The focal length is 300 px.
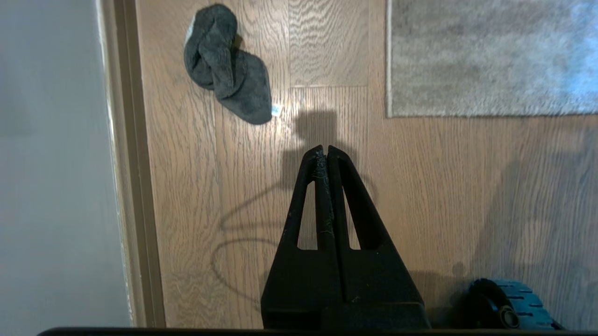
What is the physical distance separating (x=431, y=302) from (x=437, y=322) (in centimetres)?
4.2

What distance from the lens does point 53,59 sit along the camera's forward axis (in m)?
0.34

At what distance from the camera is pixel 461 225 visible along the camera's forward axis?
0.54 meters

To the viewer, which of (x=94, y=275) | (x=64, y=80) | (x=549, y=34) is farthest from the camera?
(x=549, y=34)

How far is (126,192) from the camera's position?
1.536 feet

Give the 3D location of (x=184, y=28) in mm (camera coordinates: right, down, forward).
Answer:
(-184, -233, 488)

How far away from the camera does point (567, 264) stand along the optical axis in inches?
21.55

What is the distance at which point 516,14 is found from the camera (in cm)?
47.1

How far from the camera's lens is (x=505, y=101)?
1.608ft

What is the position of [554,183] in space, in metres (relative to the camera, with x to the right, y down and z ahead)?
(0.443, 0.017, 0.525)

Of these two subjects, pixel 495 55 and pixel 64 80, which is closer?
pixel 64 80

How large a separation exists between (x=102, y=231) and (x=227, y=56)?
11.93 inches

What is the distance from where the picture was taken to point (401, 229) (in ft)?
1.78

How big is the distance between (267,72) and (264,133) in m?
0.10

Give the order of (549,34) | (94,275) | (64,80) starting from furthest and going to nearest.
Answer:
(549,34), (94,275), (64,80)

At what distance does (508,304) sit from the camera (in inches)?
17.66

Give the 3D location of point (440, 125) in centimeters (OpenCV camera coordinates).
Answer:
(23.9, -8.1, 51.3)

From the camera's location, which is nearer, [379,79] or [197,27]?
[197,27]

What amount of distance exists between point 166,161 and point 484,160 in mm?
544

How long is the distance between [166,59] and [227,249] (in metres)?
0.34

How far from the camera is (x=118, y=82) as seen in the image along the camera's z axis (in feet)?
1.46

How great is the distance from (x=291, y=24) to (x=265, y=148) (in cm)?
20.4

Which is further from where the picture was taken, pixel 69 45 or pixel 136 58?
pixel 136 58
